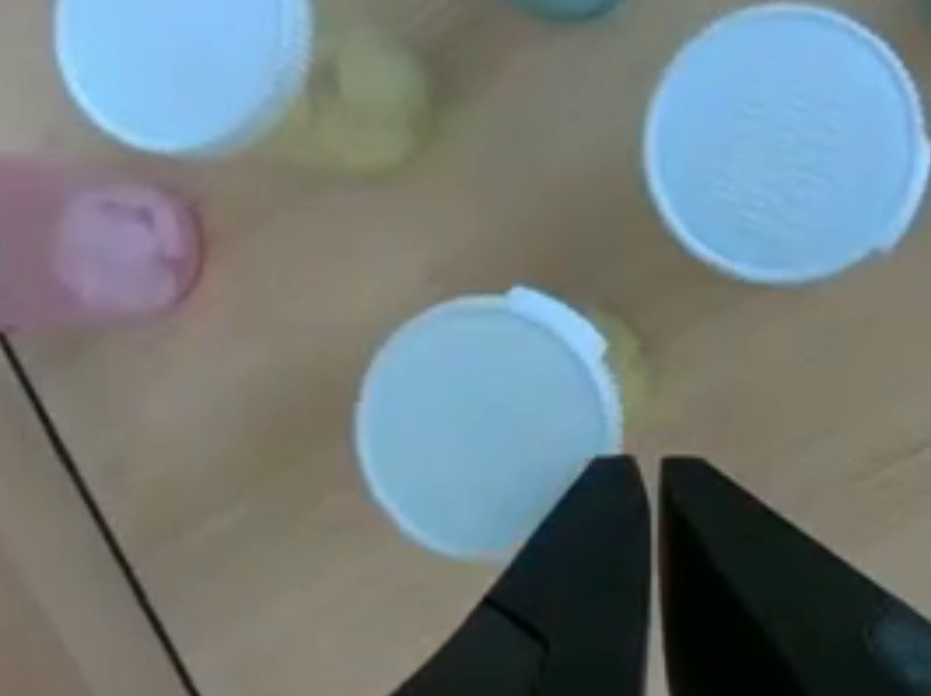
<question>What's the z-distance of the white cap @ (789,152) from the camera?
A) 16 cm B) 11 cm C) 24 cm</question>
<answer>B) 11 cm</answer>
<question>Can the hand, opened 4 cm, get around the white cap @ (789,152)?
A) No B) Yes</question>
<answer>B) Yes</answer>
